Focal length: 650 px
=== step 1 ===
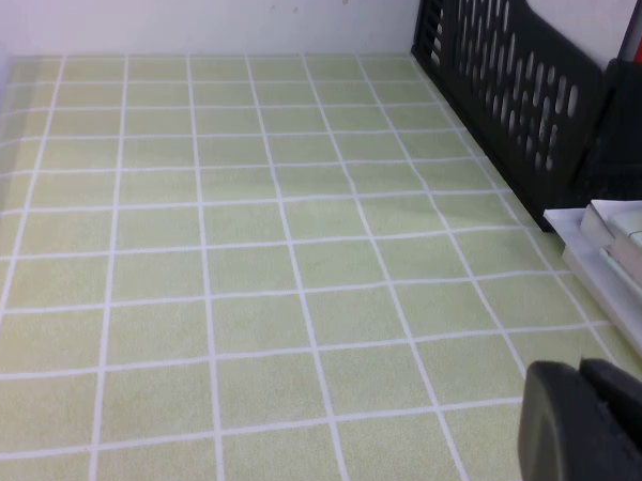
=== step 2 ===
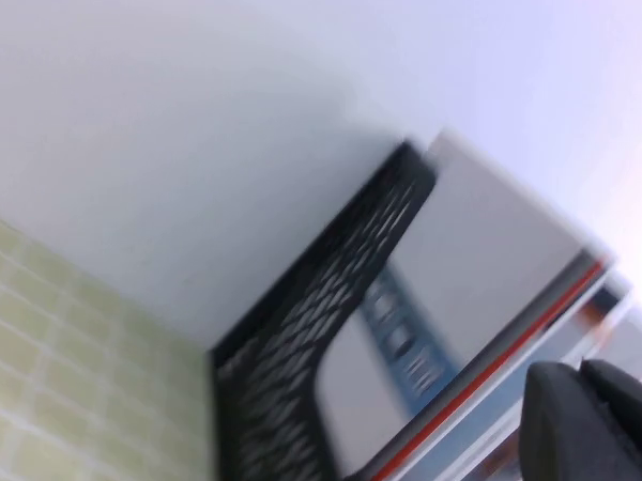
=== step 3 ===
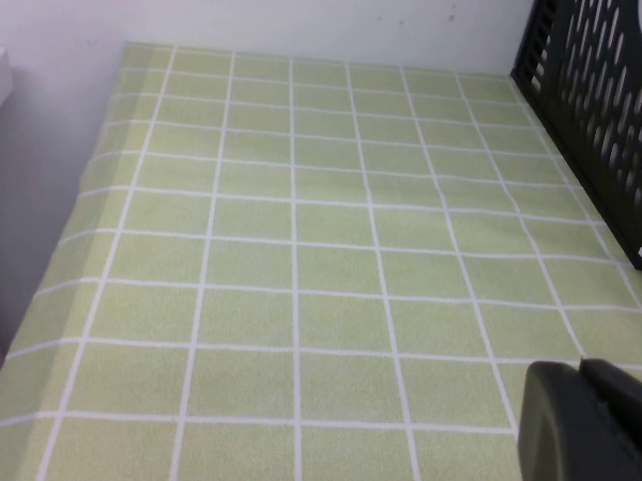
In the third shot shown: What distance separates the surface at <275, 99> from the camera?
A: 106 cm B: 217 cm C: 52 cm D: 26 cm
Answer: C
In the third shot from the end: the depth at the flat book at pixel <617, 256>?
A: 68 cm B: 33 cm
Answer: B
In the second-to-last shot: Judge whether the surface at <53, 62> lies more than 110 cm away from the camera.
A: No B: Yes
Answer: A
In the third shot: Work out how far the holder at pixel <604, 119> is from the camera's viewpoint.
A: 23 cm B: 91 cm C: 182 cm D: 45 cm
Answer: D
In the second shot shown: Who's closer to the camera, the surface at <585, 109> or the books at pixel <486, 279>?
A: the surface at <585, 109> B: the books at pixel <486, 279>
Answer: B
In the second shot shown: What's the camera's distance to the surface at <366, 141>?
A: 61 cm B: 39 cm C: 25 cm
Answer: A
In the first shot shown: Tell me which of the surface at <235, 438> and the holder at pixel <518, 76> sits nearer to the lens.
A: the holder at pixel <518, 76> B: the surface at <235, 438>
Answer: B
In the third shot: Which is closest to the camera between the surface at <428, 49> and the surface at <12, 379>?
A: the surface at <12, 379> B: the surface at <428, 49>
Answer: A
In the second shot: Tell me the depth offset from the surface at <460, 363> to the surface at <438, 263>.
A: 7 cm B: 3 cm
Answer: A
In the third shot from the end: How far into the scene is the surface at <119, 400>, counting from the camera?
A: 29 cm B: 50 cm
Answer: A
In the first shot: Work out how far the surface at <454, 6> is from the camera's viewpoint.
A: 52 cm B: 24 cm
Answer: A
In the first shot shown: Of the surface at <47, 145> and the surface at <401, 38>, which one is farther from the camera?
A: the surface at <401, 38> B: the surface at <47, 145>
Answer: A
